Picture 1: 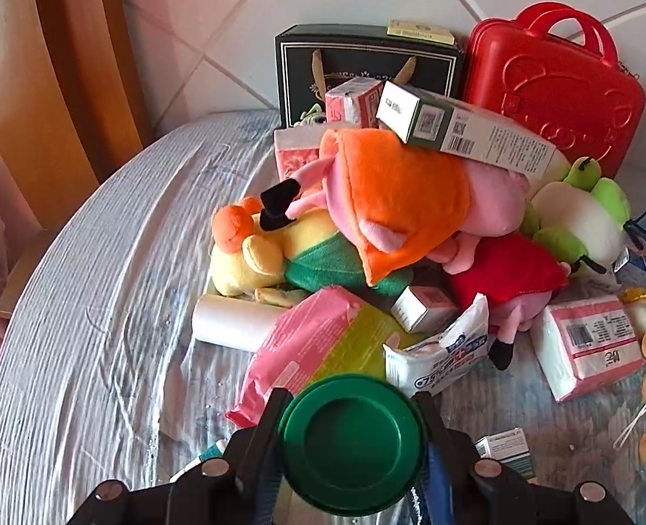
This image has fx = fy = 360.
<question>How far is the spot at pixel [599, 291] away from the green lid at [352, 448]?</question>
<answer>Approx. 435 millimetres</answer>
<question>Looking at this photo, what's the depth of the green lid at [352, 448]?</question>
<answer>Approx. 89 millimetres</answer>
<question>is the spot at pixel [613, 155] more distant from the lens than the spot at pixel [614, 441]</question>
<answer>Yes</answer>
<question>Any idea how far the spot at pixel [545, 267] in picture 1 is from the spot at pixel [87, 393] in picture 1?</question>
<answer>Approx. 472 millimetres</answer>
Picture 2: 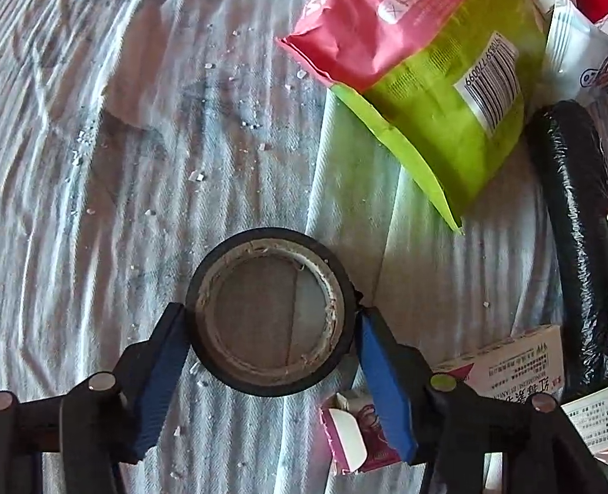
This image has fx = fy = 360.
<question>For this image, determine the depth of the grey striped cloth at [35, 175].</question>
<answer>Approx. 127 millimetres</answer>
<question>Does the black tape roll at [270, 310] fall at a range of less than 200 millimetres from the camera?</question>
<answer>Yes</answer>
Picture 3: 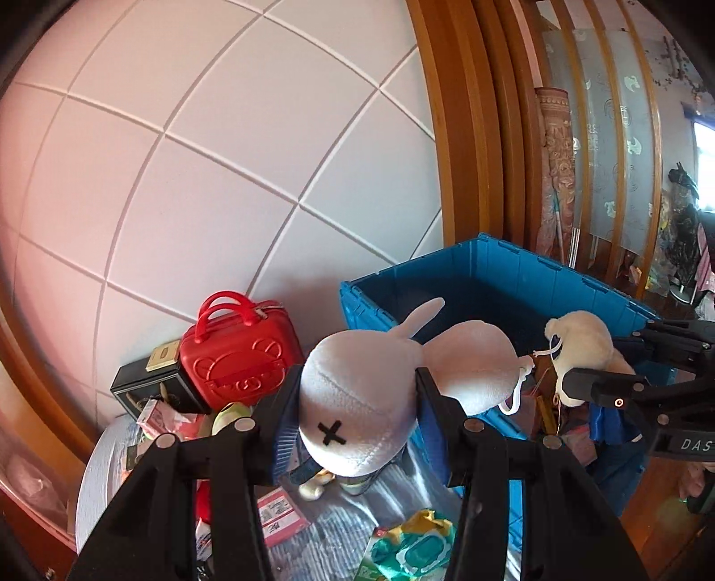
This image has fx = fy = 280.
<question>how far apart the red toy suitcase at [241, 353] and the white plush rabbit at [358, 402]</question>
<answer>Approx. 570 millimetres</answer>
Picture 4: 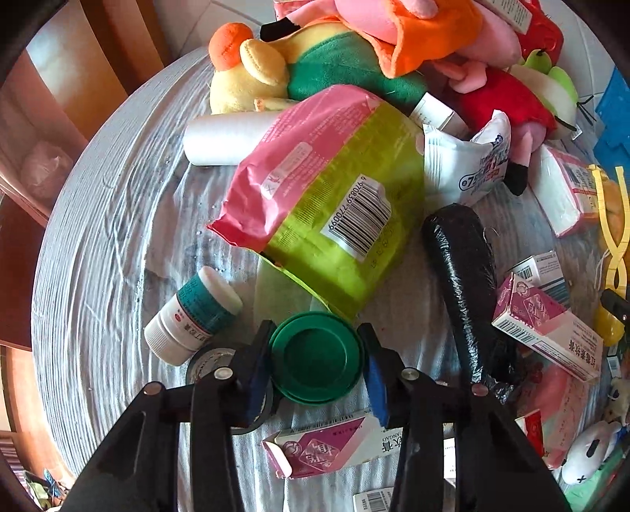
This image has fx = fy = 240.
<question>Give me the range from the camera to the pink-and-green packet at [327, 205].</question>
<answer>Approx. 110 millimetres</answer>
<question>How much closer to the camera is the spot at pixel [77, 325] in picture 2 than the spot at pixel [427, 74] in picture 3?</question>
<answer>454 millimetres</answer>
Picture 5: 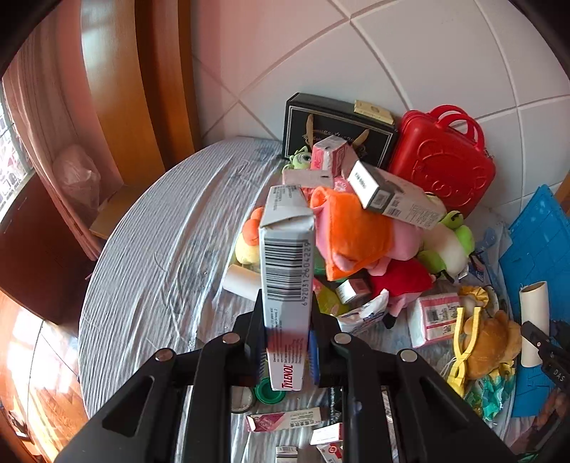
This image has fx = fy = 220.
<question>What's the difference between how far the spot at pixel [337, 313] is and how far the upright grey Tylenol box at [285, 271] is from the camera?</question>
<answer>Approx. 247 millimetres</answer>
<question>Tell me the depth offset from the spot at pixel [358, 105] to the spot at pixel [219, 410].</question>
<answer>Approx. -413 millimetres</answer>
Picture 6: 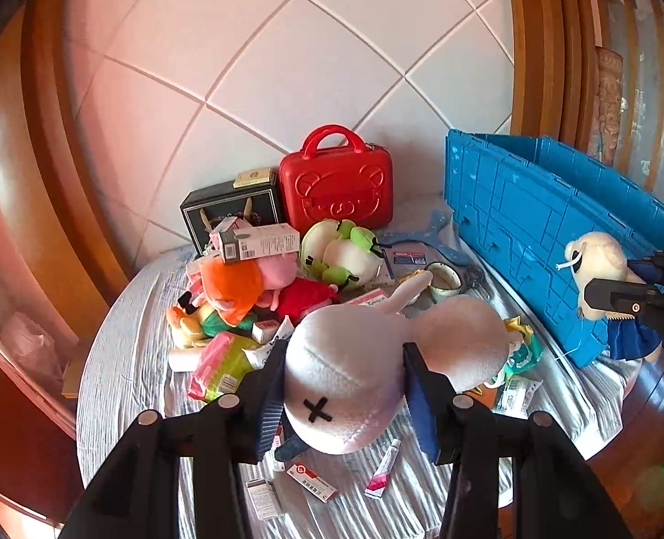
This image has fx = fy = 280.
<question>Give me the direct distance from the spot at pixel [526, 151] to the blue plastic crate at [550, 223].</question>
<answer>Approx. 470 millimetres</answer>
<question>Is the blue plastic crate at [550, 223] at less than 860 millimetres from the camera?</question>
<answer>Yes</answer>
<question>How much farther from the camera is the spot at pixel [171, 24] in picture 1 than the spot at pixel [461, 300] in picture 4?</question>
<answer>434 millimetres</answer>
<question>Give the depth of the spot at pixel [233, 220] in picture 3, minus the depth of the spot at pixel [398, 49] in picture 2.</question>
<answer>532 millimetres</answer>
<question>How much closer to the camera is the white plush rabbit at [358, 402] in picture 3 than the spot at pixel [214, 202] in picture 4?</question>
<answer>86 millimetres</answer>
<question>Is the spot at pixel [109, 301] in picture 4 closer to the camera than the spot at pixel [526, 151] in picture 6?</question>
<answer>Yes</answer>
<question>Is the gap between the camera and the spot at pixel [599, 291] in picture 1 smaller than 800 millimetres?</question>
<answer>Yes</answer>
